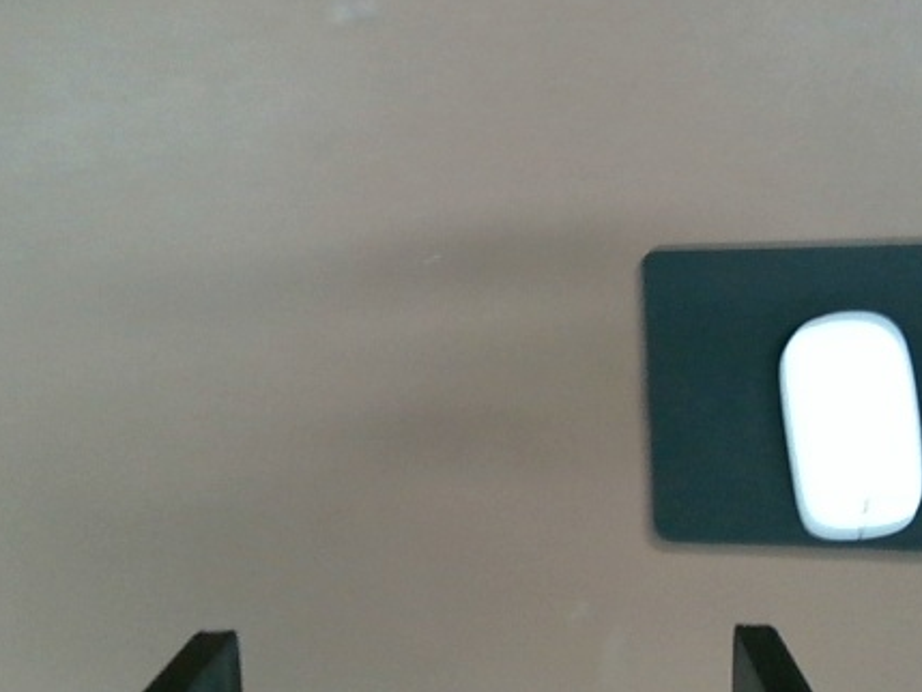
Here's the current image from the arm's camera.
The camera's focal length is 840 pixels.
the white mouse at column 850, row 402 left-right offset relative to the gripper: 15.3 centimetres to the right
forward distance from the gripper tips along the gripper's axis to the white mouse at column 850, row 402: 22.6 centimetres
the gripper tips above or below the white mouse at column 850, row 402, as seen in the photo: below
